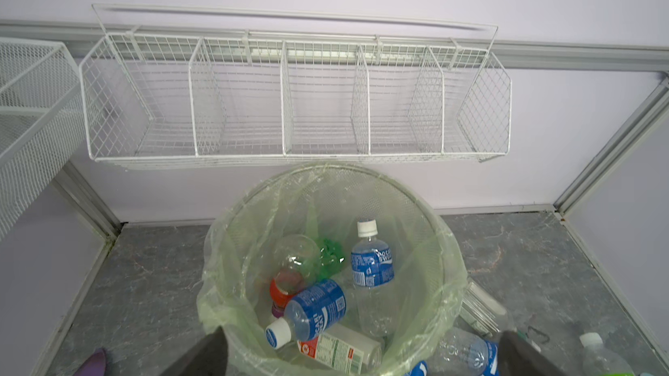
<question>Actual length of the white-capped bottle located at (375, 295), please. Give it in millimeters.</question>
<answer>170mm.</answer>
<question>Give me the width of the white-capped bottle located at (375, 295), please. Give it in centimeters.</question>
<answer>6.1cm.</answer>
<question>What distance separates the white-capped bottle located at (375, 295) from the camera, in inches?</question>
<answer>16.3in.</answer>
